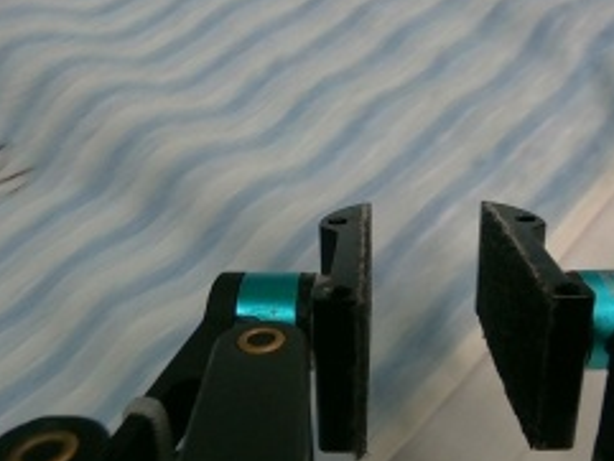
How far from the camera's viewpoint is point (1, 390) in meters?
0.131

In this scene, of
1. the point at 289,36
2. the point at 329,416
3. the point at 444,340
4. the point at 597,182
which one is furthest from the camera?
the point at 289,36

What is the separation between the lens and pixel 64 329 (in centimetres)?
13.8

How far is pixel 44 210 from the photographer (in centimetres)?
15.9

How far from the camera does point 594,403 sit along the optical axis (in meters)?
0.097

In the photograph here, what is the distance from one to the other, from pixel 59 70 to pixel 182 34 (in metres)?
0.042

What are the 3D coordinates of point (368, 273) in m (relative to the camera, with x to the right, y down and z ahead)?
(0.010, 0.007, 0.085)

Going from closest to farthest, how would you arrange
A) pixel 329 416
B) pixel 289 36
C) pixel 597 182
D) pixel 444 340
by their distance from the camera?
1. pixel 329 416
2. pixel 444 340
3. pixel 597 182
4. pixel 289 36

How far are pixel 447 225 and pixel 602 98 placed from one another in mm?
73

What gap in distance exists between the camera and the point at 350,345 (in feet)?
0.240

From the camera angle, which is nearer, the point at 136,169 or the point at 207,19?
the point at 136,169

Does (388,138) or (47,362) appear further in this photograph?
(388,138)

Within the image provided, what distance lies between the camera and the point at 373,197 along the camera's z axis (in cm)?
15.1

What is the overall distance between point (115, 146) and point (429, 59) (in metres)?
0.103

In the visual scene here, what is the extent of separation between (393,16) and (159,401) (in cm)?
16.9

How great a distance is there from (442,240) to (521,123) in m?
0.051

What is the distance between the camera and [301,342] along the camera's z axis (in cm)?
6.8

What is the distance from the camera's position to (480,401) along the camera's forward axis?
0.386 ft

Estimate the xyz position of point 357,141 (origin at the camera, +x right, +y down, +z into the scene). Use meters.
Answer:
(0.015, -0.026, 0.164)

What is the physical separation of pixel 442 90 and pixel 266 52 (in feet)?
0.201

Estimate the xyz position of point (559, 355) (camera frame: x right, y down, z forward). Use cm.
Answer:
(3.3, 1.6, 6.9)

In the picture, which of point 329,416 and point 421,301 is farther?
point 421,301

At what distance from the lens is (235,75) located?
0.185 metres
